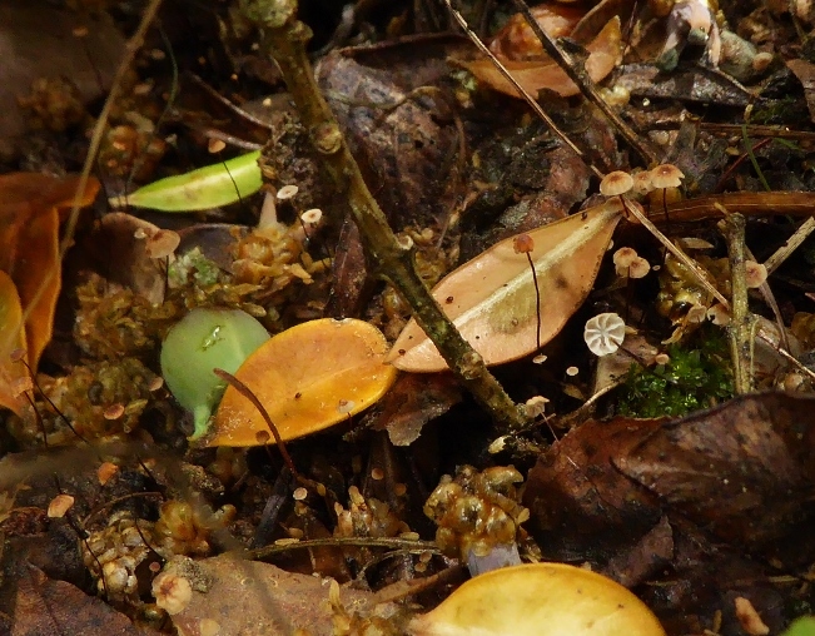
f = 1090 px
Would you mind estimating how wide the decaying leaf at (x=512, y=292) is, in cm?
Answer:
about 1.1 centimetres
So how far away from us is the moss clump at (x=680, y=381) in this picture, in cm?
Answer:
about 10.9 centimetres
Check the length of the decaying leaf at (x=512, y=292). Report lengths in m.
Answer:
about 0.028 metres
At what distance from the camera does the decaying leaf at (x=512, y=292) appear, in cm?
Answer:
about 11.4 centimetres
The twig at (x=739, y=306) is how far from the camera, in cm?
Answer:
about 10.7 centimetres
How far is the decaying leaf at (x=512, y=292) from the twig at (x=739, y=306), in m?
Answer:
about 0.023 metres
